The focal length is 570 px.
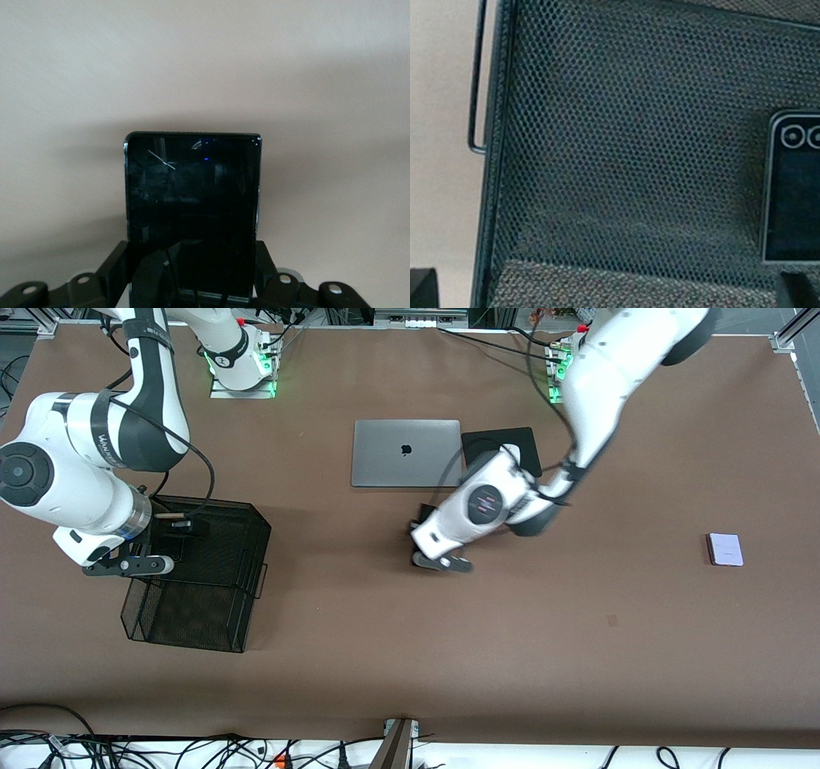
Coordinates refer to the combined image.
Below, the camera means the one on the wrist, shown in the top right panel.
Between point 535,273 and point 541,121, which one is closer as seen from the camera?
point 541,121

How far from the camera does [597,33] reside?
0.29 m

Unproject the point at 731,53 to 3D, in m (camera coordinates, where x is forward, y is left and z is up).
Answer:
(0.293, -0.061, 0.052)

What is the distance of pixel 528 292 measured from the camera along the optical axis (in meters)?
0.36

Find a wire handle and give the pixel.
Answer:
(477, 66)

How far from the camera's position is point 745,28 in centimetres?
28.4

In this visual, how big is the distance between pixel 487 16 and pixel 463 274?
20.7cm

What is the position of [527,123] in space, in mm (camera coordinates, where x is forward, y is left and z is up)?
(321, 48, 17)

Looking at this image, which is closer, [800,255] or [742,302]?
[800,255]

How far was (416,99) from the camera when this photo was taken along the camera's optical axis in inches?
16.68

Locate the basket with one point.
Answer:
[619, 166]

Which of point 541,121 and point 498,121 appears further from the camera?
point 541,121

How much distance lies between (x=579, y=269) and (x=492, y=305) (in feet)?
0.24

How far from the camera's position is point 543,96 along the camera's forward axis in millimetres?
311

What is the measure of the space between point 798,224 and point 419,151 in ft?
0.92

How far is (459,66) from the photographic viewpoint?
0.41m

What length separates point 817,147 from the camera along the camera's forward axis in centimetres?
28.4

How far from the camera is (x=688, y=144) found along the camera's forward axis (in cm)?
32.5

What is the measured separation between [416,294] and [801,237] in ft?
0.70
